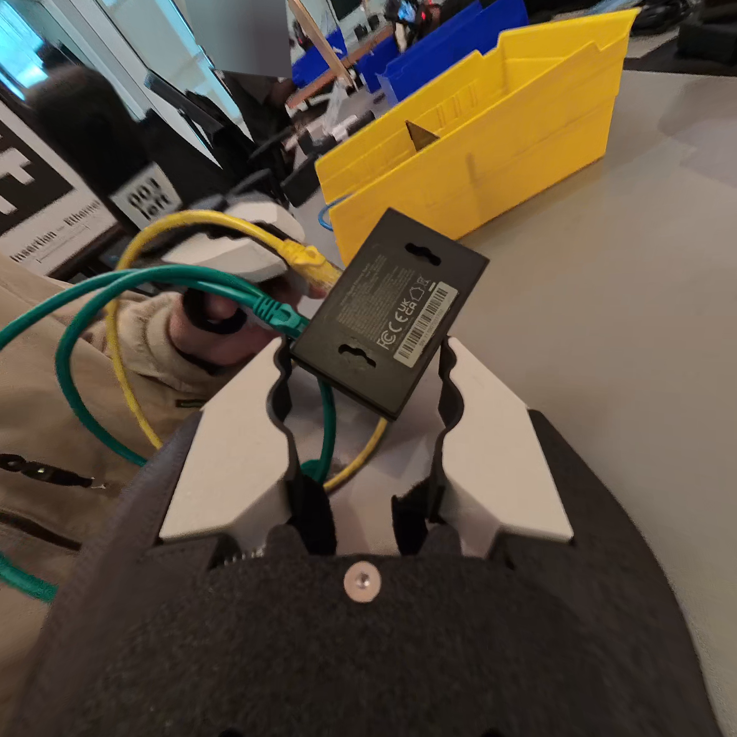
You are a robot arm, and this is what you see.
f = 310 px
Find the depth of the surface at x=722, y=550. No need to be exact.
About 13 cm.
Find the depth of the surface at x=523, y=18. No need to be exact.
About 63 cm.
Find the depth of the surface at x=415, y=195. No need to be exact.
About 30 cm.
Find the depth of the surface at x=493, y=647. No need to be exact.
About 4 cm.
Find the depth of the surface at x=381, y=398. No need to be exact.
About 12 cm.
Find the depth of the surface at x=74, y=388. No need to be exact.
About 18 cm.
